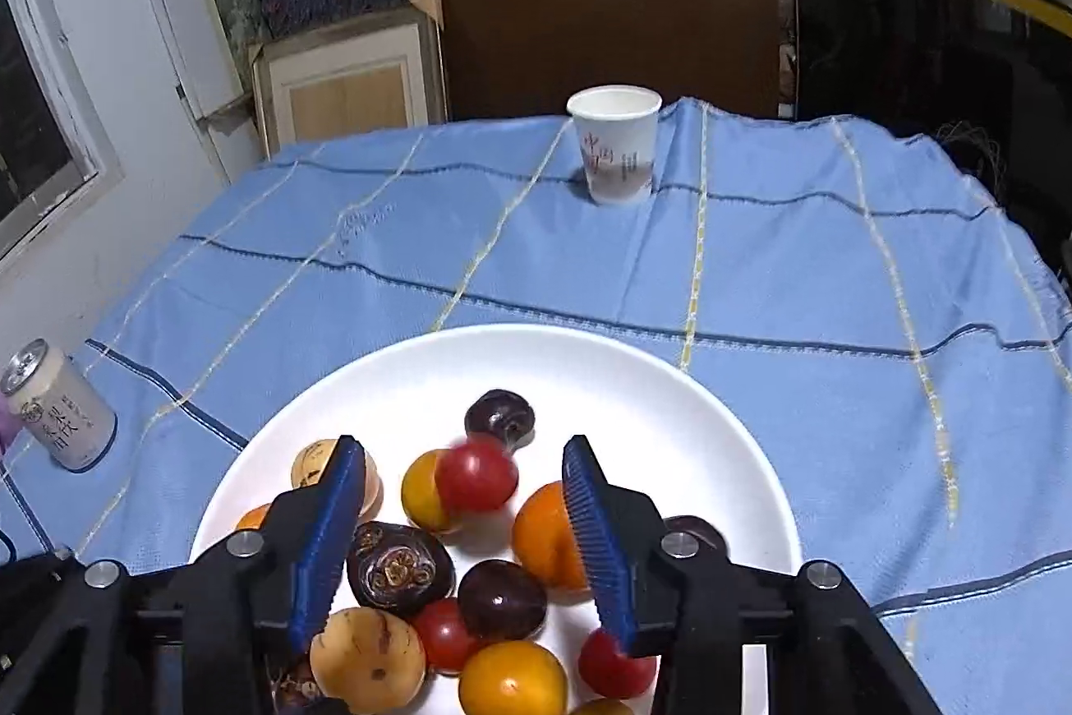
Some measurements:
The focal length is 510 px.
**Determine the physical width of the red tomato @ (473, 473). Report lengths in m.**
About 0.03m, judging by the image.

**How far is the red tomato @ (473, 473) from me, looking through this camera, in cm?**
Estimated at 17cm.

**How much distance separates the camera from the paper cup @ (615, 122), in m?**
0.33m.

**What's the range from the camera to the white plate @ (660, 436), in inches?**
Somewhere near 8in.

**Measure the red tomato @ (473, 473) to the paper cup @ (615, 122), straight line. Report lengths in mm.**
276mm

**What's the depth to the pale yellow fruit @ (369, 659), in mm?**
The pale yellow fruit @ (369, 659) sits about 137mm away.

